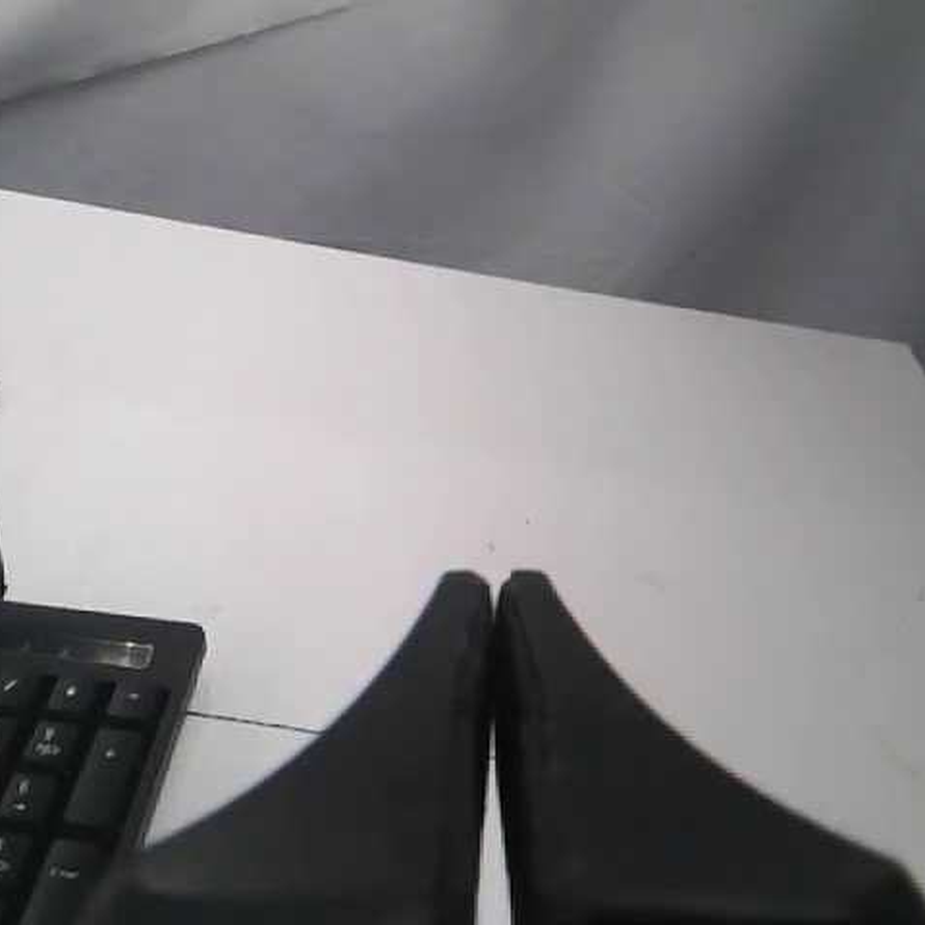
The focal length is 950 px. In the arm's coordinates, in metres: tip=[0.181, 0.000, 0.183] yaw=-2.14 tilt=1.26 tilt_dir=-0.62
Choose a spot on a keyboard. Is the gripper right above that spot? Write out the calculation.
Keyboard: pixel (24, 723)
Going straight down, the gripper lands: below the picture
Offset right in the picture: about -0.116 m
Offset up in the picture: about 0.109 m
Picture right, in the arm's axes = (cos(yaw), sin(yaw)) = (cos(-2.14), sin(-2.14)) = (-0.539, -0.842)
Picture up, in the arm's axes = (-sin(yaw), cos(yaw)) = (0.842, -0.539)
Move = offset right * picture right + offset up * picture up = -0.116 * (-0.539, -0.842) + 0.109 * (0.842, -0.539) = (0.154, 0.039) m
Target = tip + move = (0.181, 0.000) + (0.154, 0.039) = (0.335, 0.039) m
Distance to move = sqrt(0.154^2 + 0.039^2) = 0.159 m
Lined up (within 0.02 m)? 0.159 >= 0.02, so no
